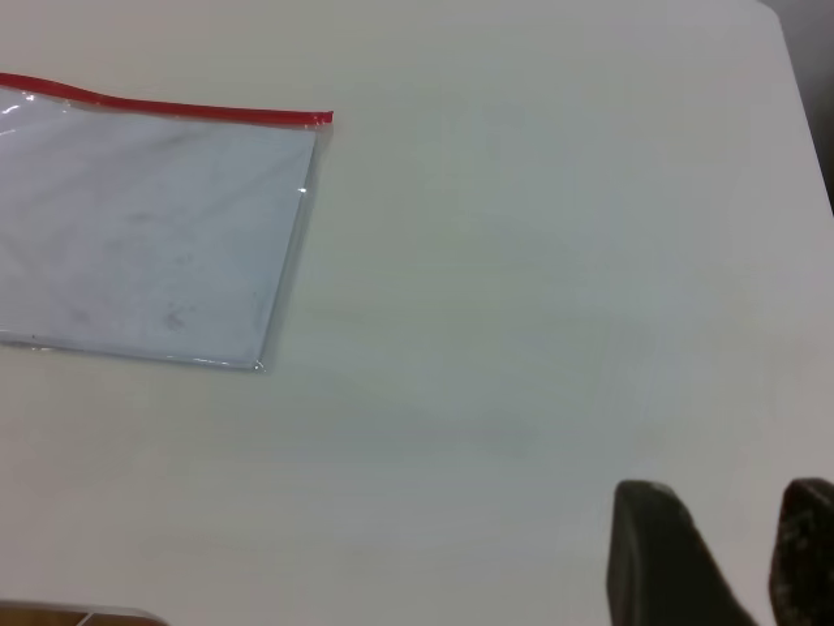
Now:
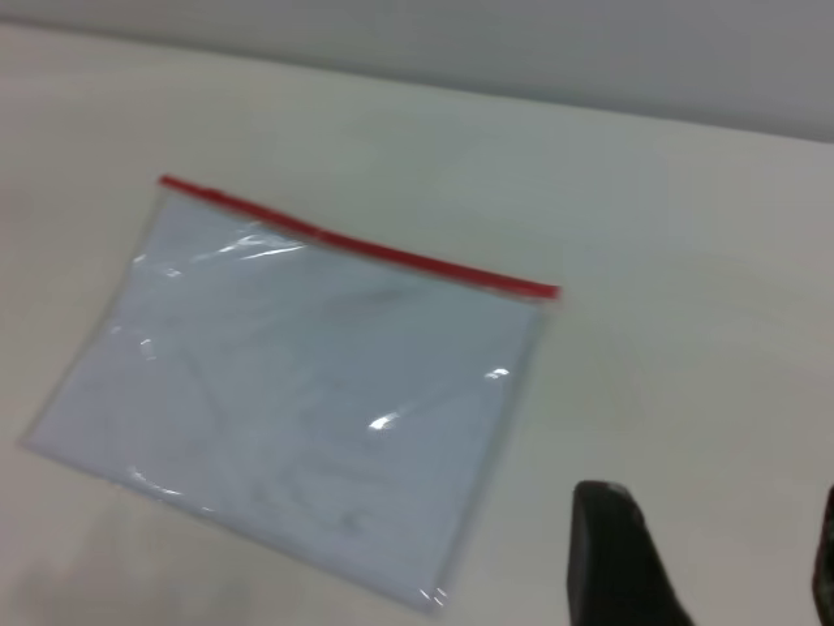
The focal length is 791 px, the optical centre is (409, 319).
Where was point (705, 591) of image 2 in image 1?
[477, 310]
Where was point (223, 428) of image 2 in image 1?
[34, 268]
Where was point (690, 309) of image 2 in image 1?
[439, 119]
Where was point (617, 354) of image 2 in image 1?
[386, 159]
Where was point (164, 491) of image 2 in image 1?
out of view
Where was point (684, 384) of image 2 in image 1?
[442, 172]
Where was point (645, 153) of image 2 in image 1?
[387, 9]
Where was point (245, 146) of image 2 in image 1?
[13, 37]
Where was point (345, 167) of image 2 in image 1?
[118, 44]
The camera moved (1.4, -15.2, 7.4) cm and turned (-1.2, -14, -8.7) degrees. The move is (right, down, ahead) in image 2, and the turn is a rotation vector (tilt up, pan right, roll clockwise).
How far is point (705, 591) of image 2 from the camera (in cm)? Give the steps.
Match in image 1: (477, 310)
Lens distortion: small
With the camera's turn undone = (477, 310) rotated by (1.2, 14, 8.7) degrees = (681, 319)
Shift in y = 319 - 591 = -272 px
Pixels from centre = 319 - 319 = 0 px
Depth = (focal length × move down - pixels from centre × move ahead) / shift = (791 × (-15.2) - 0 × 7.4) / (-272) = (-12023.2 - 0) / (-272) = -12023.2 / (-272) = 44.2 cm
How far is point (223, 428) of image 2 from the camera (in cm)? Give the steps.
Match in image 1: (34, 268)
Lens distortion: small
With the camera's turn undone = (34, 268) rotated by (1.2, 14, 8.7) degrees = (261, 218)
Shift in y = 218 - 428 = -210 px
Pixels from centre = 218 - 319 = -101 px
Depth = (focal length × move down - pixels from centre × move ahead) / shift = (791 × (-15.2) - (-101) × 7.4) / (-210) = (-12023.2 - (-747.4)) / (-210) = -11275.8 / (-210) = 53.7 cm
